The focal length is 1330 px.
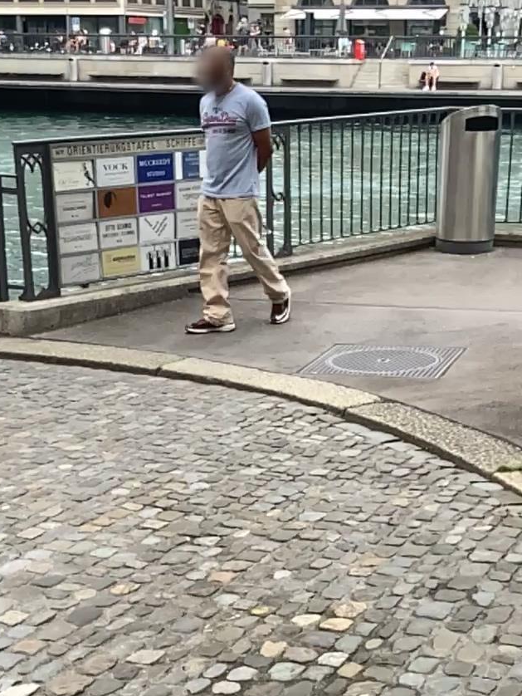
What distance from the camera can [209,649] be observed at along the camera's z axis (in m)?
3.76

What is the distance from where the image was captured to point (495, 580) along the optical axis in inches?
170

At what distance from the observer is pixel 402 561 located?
4475 millimetres

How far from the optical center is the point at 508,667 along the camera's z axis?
11.9ft
